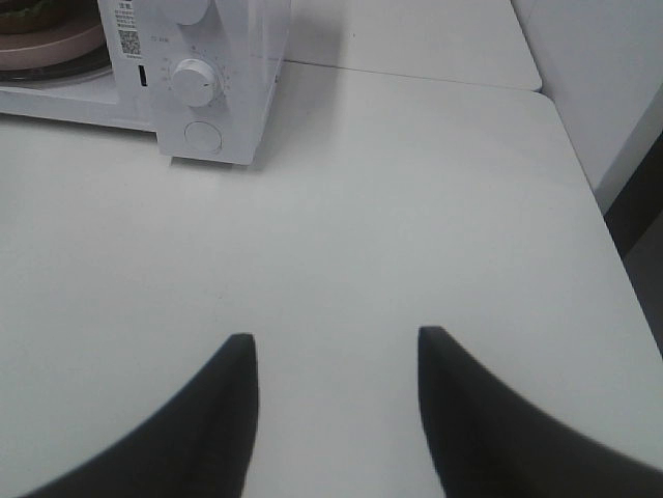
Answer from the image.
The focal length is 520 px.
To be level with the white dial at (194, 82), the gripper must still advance 35.0 cm.
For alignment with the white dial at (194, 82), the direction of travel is left.
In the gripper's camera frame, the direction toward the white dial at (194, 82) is up.
